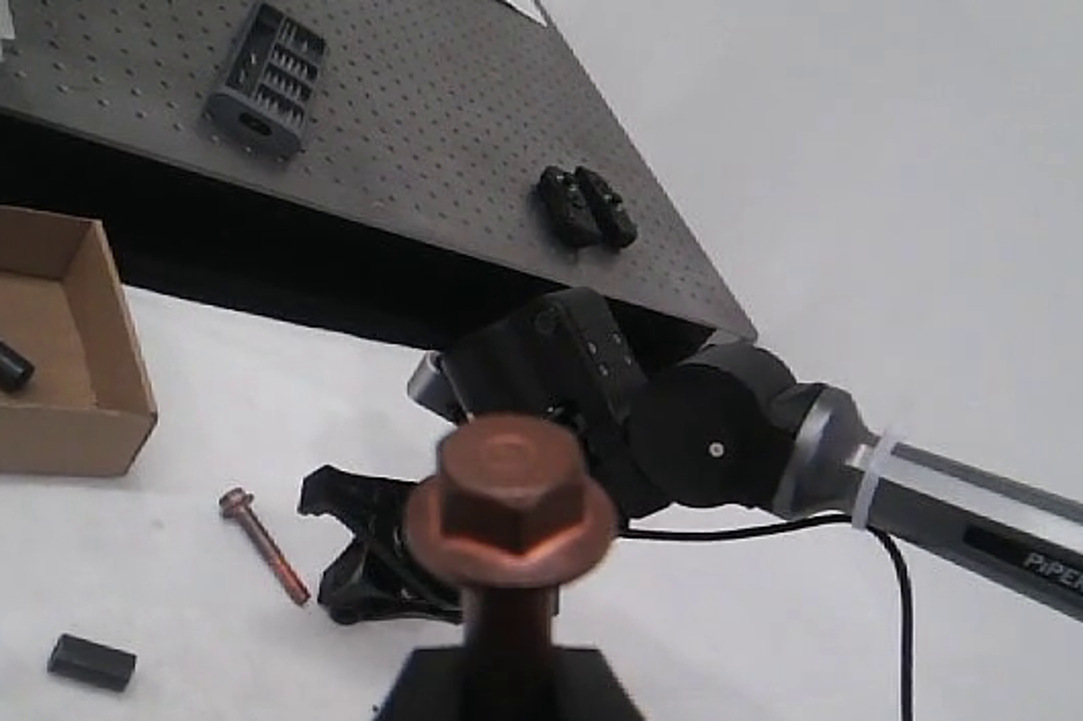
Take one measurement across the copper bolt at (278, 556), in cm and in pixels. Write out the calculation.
Physical span ≈ 7.2 cm
Edge pixels: (226, 492), (310, 595)
Span in the image = √((310 − 226)² + (595 − 492)²) = 133 px
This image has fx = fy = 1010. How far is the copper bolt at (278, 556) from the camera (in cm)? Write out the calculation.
Depth = focal length × physical span ÷ span in the image = 1010 × 7.2 ÷ 133 = 54.7 cm
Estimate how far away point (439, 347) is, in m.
0.807
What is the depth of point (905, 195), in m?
0.931
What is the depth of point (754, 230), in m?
1.063
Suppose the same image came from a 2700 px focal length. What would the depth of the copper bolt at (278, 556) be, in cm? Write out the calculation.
Depth = focal length × physical span ÷ span in the image = 2700 × 7.2 ÷ 133 = 146.2 cm
